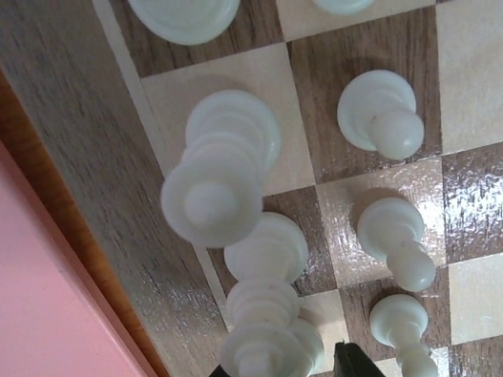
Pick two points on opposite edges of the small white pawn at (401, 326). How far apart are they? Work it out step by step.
Real size ~ 2.3 cm
Opposite edges: (382, 300), (438, 376)
Size in pixels = sqrt((438 - 382)**2 + (376 - 300)**2) = 94 px
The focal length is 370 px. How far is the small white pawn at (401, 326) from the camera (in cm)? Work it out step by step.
Depth = focal length * real size / size in pixels = 370 * 2.3 / 94 = 9.1 cm
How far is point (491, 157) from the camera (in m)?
0.086
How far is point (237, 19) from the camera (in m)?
0.070
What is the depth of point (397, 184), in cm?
8.8
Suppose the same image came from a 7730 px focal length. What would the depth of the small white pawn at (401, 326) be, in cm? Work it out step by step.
Depth = focal length * real size / size in pixels = 7730 * 2.3 / 94 = 189.1 cm
